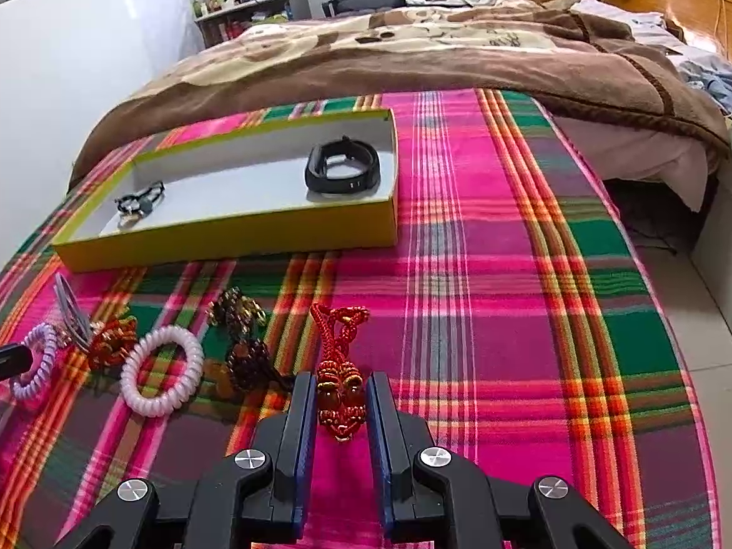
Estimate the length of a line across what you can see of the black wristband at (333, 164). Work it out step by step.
Real span: about 5.3 cm
Endpoints: (307, 164), (379, 164)
Apparent span = 379 - 307 = 72 px
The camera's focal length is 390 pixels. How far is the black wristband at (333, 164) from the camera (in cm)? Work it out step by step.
Depth = focal length * real span / apparent span = 390 * 5.3 / 72 = 28.7 cm
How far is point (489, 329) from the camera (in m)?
0.17
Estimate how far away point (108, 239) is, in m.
0.24
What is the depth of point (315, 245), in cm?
22.9
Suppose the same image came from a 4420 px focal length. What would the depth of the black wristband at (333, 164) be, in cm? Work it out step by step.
Depth = focal length * real span / apparent span = 4420 * 5.3 / 72 = 325.4 cm
